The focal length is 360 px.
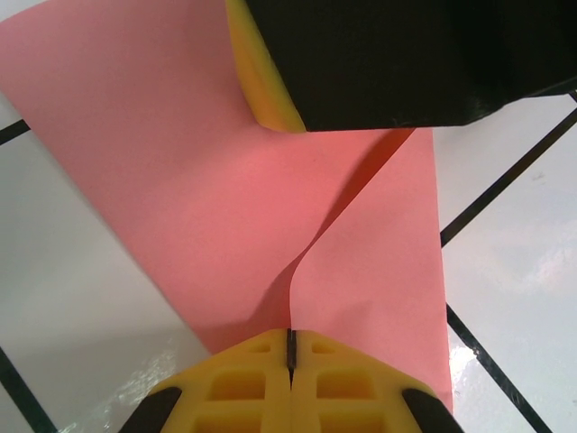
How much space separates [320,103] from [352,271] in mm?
53

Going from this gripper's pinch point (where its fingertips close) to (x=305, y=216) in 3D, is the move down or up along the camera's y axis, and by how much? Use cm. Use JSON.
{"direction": "up", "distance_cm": 3.5}

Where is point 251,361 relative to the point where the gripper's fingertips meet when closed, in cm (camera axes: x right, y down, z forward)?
(-0.9, -0.5, -2.0)

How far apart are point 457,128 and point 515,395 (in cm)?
8.6

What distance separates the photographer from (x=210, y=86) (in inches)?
4.35

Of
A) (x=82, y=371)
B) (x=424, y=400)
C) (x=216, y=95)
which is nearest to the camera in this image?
(x=424, y=400)

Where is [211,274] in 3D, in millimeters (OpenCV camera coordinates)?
(-21, 15, 98)

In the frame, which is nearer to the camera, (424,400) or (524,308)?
(424,400)

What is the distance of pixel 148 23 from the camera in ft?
0.366

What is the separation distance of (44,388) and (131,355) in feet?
0.067

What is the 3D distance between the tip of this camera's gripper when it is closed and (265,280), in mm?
20

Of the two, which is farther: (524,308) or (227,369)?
(524,308)

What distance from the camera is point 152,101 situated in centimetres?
10.6

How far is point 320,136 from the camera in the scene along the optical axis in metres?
0.113

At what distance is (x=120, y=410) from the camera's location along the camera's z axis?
0.285 ft

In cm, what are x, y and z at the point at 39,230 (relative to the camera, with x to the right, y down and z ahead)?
(-6.5, 0.3, 9.3)

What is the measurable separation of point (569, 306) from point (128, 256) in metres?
0.136

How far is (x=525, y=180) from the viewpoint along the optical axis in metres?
0.123

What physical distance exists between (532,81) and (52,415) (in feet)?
0.384

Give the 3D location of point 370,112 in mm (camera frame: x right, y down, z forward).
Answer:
(15, -19, 64)

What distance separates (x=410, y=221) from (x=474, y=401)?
0.181 ft

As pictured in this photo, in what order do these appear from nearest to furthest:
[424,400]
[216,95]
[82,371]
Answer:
[424,400] < [82,371] < [216,95]

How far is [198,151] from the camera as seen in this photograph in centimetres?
10.5

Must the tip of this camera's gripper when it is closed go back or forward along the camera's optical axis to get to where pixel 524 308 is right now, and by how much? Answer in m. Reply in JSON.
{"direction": "forward", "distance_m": 0.018}

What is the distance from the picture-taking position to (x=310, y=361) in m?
0.074

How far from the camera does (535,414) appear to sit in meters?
0.104
